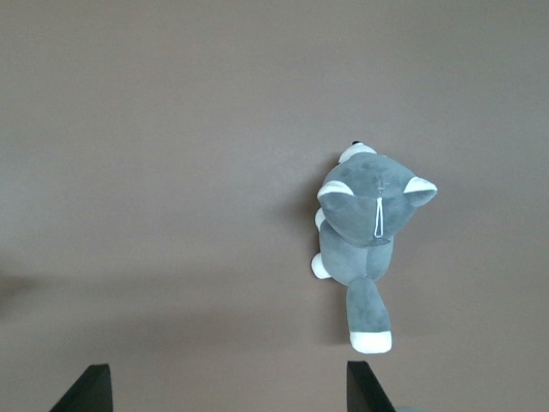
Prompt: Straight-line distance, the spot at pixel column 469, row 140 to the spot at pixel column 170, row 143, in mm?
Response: 458 mm

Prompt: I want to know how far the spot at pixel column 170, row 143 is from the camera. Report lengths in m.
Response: 0.602 m

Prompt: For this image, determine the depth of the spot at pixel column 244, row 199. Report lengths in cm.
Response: 60.9 cm

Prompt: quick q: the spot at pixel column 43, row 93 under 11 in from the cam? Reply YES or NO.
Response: NO

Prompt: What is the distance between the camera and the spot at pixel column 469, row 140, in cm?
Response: 63.0 cm

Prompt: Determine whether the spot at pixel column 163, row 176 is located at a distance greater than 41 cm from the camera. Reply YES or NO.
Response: YES

